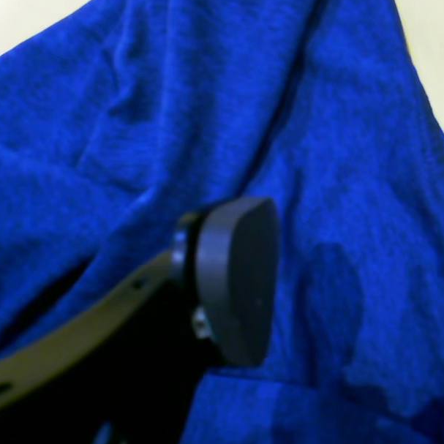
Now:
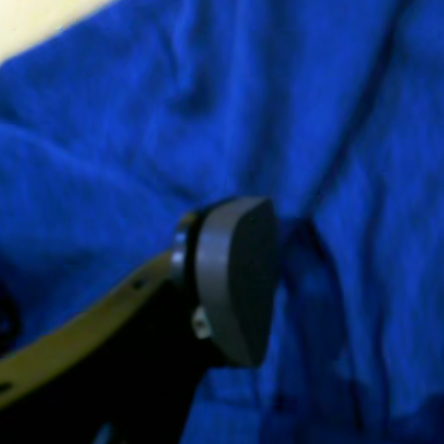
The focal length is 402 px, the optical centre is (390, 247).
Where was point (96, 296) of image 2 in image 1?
[45, 283]
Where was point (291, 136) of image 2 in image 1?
[218, 138]
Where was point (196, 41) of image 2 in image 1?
[135, 57]
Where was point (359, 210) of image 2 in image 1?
[281, 201]
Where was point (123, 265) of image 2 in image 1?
[70, 254]
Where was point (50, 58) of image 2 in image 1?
[3, 72]
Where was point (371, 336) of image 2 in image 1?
[293, 309]
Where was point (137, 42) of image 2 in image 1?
[84, 59]
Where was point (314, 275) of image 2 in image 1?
hidden
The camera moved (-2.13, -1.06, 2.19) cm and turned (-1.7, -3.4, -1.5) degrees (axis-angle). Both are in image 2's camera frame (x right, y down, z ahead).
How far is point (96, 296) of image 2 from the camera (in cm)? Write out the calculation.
Match in image 1: (45, 283)
Lens distortion: small
Without the rotation = (45, 283) rotated by (1.7, 3.4, 1.5) degrees = (84, 261)
Shift in y = 261 - 296 = -35 px
Pixels from centre = 261 - 247 = 14 px
Depth = (focal length · move down - pixels from centre · move ahead) / shift = (402 · (-1.06) - 14 · 2.19) / (-35) = (-426.12 - 30.66) / (-35) = -456.78 / (-35) = 13.1 cm
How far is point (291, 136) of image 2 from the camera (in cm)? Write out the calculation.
Match in image 1: (218, 138)
Lens distortion: small
Without the rotation = (218, 138) rotated by (1.7, 3.4, 1.5) degrees = (247, 124)
Shift in x = 247 - 291 = -44 px
Pixels from centre = 247 - 390 = -143 px
Depth = (focal length · move right - pixels from centre · move ahead) / shift = (402 · (-2.13) - (-143) · 2.19) / (-44) = (-856.26 - (-313.17)) / (-44) = -543.09 / (-44) = 12.3 cm
